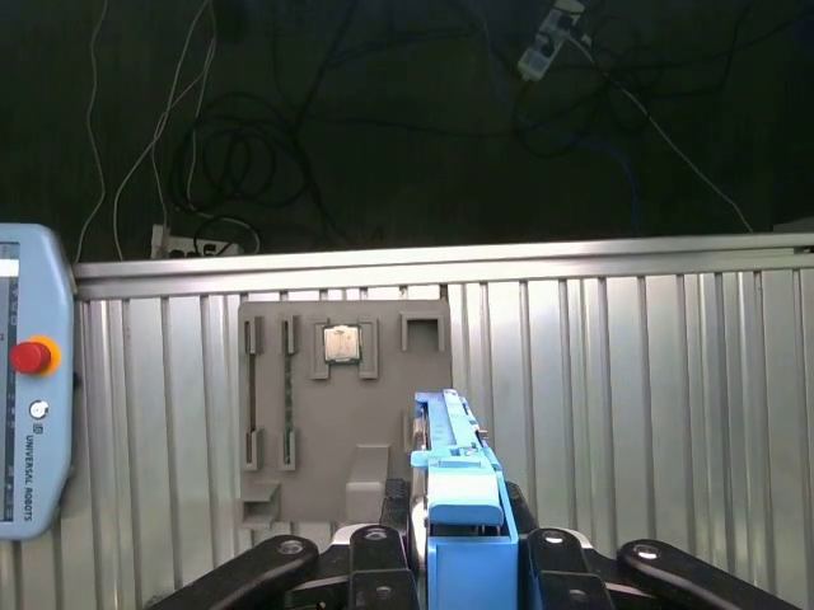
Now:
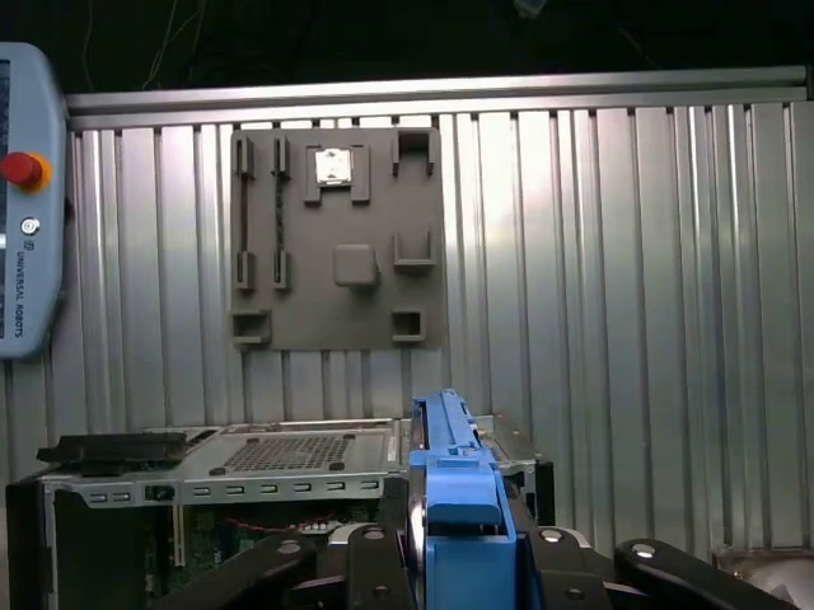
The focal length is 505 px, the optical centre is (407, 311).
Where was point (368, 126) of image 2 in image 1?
[376, 298]
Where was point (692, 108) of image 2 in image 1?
[702, 275]
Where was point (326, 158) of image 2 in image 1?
[334, 335]
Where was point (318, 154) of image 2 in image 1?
[326, 331]
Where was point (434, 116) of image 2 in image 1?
[443, 285]
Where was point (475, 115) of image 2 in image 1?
[484, 283]
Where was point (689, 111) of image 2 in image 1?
[700, 277]
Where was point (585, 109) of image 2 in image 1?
[595, 278]
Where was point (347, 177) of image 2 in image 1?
[356, 354]
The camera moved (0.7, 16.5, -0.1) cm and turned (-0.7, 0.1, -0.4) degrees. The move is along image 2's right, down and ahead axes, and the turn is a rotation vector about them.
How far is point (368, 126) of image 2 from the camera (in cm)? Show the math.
Same point in image 1: (376, 298)
Lens distortion: small
With the camera's turn undone = (376, 298) rotated by (0.7, -0.1, 0.4) degrees = (375, 292)
Parallax in y = 292 - 126 = 166 px
Pixels from centre = 292 - 311 = -19 px
Depth = (focal length × move down - pixels from centre × move ahead) / parallax = (505 × 16.5 - (-19) × (-0.1)) / 166 = (8332.5 - 1.9) / 166 = 8330.6 / 166 = 50.2 cm
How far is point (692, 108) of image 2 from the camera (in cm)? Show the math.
Same point in image 1: (702, 275)
Lens distortion: small
With the camera's turn undone = (702, 275) rotated by (0.7, -0.1, 0.4) degrees = (701, 271)
Parallax in y = 271 - 108 = 163 px
Pixels from centre = 271 - 311 = -40 px
Depth = (focal length × move down - pixels from centre × move ahead) / parallax = (505 × 16.5 - (-40) × (-0.1)) / 163 = (8332.5 - 4) / 163 = 8328.5 / 163 = 51.1 cm
